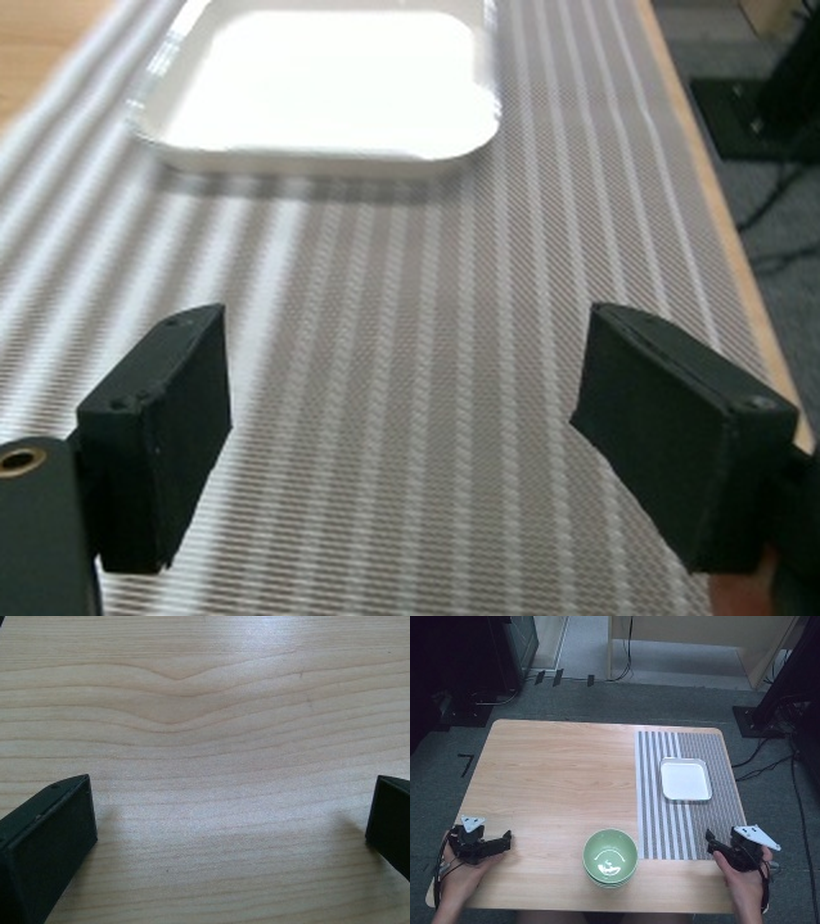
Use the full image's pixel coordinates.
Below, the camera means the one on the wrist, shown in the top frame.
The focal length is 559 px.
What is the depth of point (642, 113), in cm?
24.3
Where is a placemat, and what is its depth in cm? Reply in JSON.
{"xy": [396, 258], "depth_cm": 20.2}
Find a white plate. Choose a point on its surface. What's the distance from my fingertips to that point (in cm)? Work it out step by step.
Where the fingertips would meet: pixel (404, 340), depth ≈ 11.2 cm
White plate: pixel (323, 83), depth ≈ 27.1 cm
Forward = object depth - fingertip depth = 27.1 - 11.2 = 15.9 cm
Right of the fingertips ≈ -2.6 cm
Down from the fingertips ≈ -11.6 cm
Distance = sqrt(forward^2 + right^2 + down^2) = sqrt(15.9^2 + (-2.6)^2 + (-11.6)^2) = 19.9 cm
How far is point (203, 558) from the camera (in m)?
0.14
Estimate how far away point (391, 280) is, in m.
0.20
